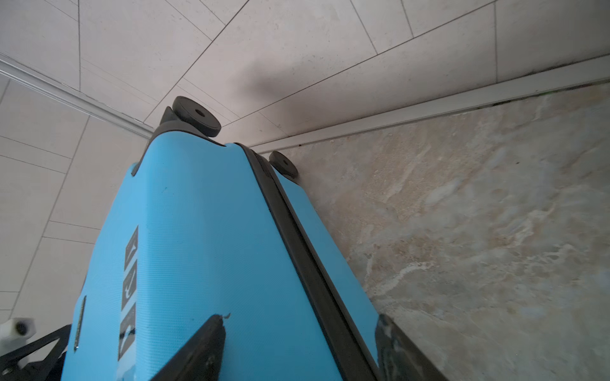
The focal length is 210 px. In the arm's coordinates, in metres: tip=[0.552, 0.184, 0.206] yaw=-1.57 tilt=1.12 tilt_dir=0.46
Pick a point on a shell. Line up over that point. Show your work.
Shell: at (198, 231)
Spot straight below the gripper: (414, 321)
Gap right in the picture: about -0.058 m
Gap up in the picture: about 0.049 m
Picture right, in the arm's axes = (cos(yaw), sin(yaw)) = (cos(-1.57), sin(-1.57)) = (0.001, -1.000)
Picture up, in the arm's axes = (-sin(yaw), cos(yaw)) = (1.000, 0.001)
Move = gap right * picture right + gap up * picture up = -0.058 * (0.001, -1.000) + 0.049 * (1.000, 0.001) = (0.049, 0.058) m
Goal = tip + move = (0.552, 0.184) + (0.049, 0.058) = (0.601, 0.242) m
Distance to move = sqrt(0.049^2 + 0.058^2) = 0.076 m
Lined up before moving (within 0.02 m)? 0.076 >= 0.02, so no
